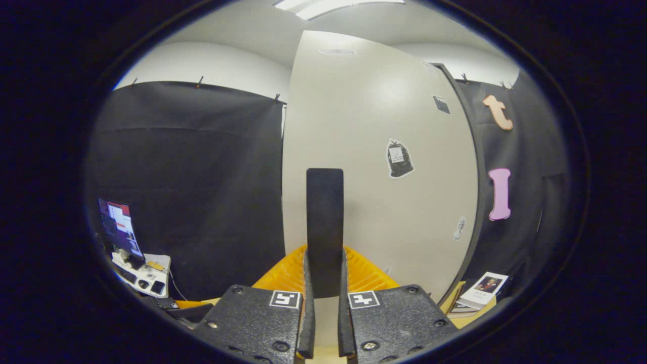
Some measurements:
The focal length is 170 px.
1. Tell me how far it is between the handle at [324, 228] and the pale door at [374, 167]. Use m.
Roughly 0.098 m
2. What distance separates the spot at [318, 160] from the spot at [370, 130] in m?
Roughly 0.077 m
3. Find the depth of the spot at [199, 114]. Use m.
Roughly 0.382 m
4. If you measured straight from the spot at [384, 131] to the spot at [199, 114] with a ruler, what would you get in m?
Roughly 0.580 m
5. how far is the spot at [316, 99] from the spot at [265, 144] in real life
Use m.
Roughly 0.441 m
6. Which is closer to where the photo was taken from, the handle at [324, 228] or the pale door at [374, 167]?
The handle
